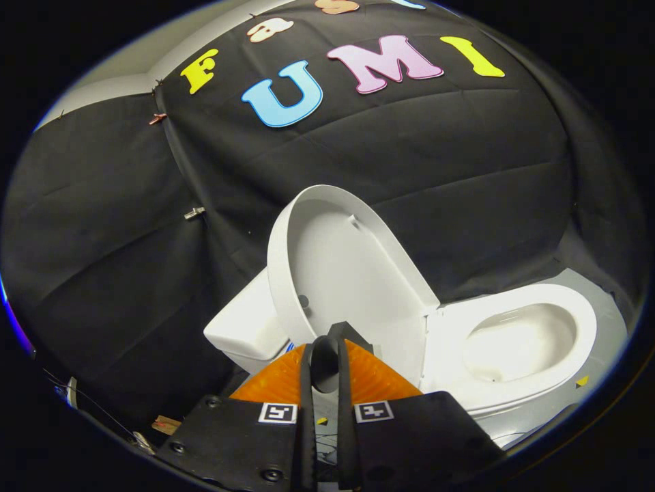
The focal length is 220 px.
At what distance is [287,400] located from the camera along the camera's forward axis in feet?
0.248

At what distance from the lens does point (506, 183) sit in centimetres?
61.5

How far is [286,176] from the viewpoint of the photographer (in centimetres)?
89.3

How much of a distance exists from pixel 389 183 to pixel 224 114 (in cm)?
86.8

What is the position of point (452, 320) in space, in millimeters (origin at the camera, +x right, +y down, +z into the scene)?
(259, 173, 389)

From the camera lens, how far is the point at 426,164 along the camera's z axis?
2.301 ft

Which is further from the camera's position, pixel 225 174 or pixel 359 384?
pixel 225 174

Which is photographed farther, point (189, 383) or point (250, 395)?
point (189, 383)

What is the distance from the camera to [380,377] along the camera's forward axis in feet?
0.307

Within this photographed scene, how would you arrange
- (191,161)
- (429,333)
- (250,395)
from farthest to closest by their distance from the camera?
(191,161) > (429,333) > (250,395)

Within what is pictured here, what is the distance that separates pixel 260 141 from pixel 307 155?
9.32 inches

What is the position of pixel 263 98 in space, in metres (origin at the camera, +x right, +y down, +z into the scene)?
(-0.277, -0.744, 0.742)

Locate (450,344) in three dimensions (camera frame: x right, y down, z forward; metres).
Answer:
(0.236, 0.212, 0.342)

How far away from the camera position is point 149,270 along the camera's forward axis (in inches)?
30.74

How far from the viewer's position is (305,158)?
83.3 centimetres

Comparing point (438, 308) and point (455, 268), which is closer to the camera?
point (438, 308)

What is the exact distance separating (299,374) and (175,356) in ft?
3.634

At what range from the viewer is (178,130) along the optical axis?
3.010 ft

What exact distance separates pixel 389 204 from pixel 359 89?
53.4 cm

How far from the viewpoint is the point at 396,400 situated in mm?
67

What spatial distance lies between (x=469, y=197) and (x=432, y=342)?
0.630 metres

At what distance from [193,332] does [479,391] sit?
3.763ft

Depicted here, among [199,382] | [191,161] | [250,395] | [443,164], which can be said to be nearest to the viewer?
[250,395]
